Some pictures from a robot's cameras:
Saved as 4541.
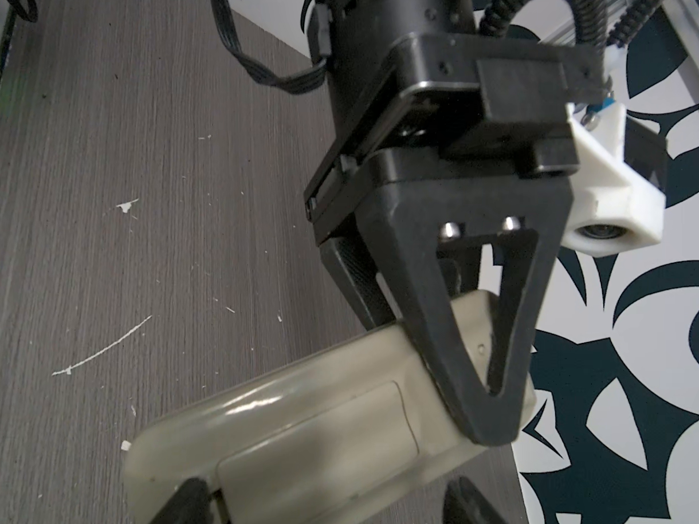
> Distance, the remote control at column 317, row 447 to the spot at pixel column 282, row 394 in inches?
0.7 in.
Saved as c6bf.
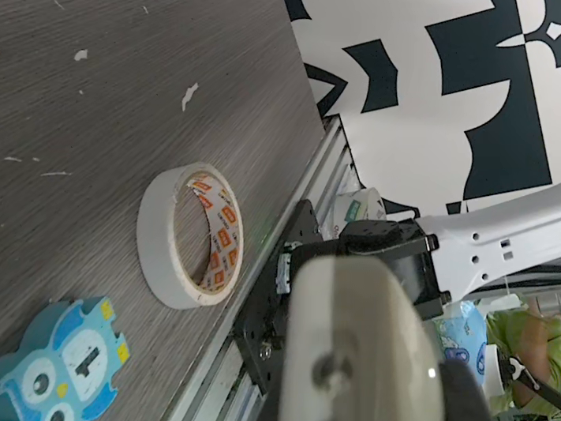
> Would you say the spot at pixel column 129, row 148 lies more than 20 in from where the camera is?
No.
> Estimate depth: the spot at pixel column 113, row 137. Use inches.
14.0 in.
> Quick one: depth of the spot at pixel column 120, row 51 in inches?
14.6 in.
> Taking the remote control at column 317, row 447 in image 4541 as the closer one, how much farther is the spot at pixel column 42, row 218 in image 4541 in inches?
7.3 in.
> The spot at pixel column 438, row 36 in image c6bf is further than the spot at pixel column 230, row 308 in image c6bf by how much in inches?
8.5 in.
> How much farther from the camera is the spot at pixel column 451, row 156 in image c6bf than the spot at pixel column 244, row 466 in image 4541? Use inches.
25.8 in.
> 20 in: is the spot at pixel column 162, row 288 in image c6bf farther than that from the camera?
No.
